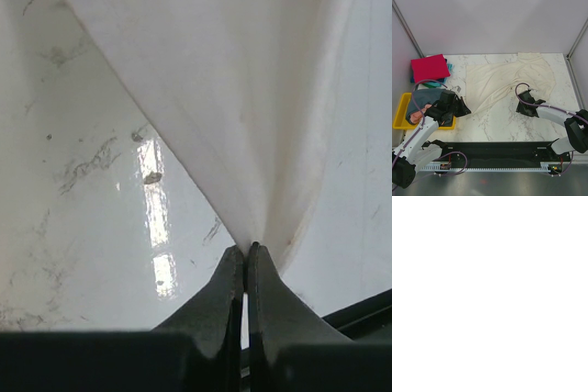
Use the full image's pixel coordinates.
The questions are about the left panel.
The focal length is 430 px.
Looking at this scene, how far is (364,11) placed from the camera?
0.283 metres

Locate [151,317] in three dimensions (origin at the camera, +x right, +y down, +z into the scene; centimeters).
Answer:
(-2.7, 7.7, 27.4)

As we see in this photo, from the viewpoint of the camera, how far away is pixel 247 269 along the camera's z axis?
0.386ft

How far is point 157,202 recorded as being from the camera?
0.257 m

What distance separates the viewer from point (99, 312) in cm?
25.9

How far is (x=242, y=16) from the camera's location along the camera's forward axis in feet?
0.795

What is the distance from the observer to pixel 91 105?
0.753 ft

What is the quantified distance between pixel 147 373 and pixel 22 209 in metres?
0.212

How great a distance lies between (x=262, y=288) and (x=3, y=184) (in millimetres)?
165

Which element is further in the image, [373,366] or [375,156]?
[375,156]

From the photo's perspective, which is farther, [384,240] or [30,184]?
[384,240]

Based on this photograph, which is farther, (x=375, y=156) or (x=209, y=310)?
(x=375, y=156)

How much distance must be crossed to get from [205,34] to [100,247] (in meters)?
0.132

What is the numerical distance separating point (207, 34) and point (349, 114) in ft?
0.409

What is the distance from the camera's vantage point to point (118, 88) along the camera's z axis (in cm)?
23.2

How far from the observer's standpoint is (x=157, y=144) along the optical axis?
248 millimetres

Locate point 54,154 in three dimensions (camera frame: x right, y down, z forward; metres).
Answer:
(-0.071, -0.021, 0.228)
